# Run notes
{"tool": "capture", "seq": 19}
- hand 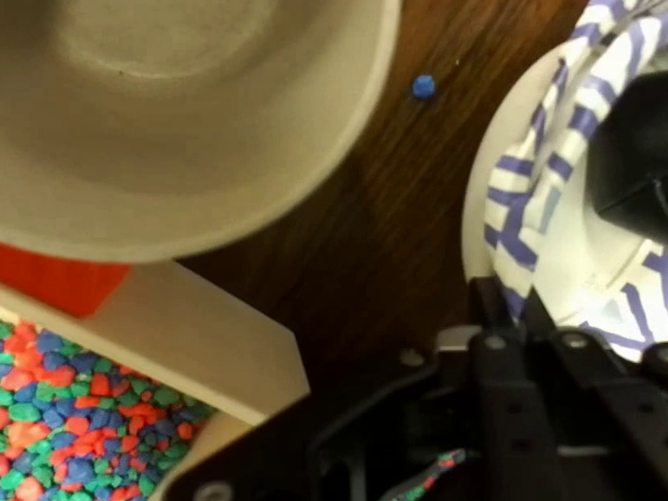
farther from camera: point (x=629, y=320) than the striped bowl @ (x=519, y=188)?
Yes.
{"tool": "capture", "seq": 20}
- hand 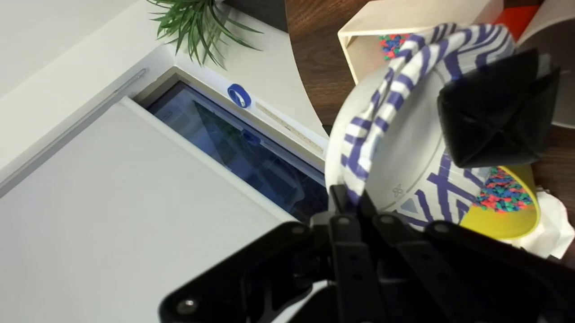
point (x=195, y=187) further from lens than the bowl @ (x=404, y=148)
Yes.
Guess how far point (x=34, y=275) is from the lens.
Around 104 centimetres.
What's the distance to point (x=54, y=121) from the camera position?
Around 108 centimetres.
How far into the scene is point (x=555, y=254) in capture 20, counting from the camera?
Around 42 centimetres.
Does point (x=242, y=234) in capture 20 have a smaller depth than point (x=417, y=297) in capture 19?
No.
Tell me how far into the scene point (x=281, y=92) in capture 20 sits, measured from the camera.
Around 112 centimetres.
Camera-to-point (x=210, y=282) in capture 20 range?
Around 9 centimetres.
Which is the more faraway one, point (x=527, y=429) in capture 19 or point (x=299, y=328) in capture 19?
Point (x=299, y=328) in capture 19.
